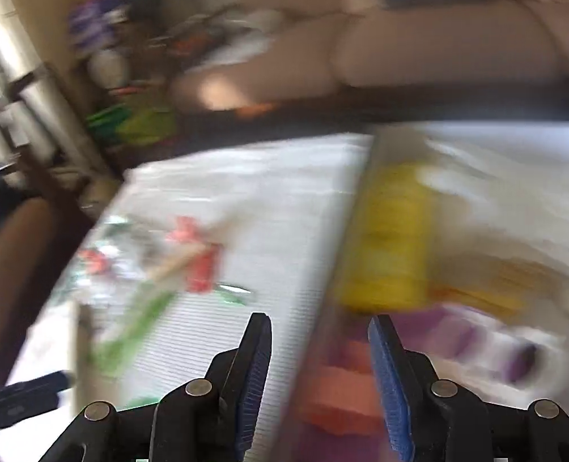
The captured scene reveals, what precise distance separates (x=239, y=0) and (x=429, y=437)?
169.4cm

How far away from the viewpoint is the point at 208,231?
19.35 inches

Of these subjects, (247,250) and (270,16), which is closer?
(247,250)

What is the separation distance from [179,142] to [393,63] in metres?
0.904

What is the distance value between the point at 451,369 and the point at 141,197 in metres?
0.602

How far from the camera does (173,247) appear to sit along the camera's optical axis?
0.479 metres

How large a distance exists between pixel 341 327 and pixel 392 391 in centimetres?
16.8

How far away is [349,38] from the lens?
0.926 metres

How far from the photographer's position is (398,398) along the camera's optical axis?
0.074 metres

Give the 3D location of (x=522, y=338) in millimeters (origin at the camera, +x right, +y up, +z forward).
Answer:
(130, -60, 154)

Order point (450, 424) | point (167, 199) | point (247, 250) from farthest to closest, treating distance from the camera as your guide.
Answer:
point (167, 199) → point (247, 250) → point (450, 424)

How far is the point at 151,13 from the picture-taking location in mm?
1504

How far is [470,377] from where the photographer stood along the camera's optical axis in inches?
6.41

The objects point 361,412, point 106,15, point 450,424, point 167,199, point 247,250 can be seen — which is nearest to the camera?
point 450,424

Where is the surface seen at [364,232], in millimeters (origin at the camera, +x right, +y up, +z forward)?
(66, -2, 285)

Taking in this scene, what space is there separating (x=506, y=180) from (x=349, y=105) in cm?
78.4

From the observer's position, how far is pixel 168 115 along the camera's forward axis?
131.2cm

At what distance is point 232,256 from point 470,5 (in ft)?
3.540

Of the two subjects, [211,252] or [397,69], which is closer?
[211,252]

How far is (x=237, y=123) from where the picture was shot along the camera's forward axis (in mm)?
1155

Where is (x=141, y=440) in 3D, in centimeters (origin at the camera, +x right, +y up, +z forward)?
(-3.4, -4.7, 6.4)

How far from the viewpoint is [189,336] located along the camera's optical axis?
37.7 cm
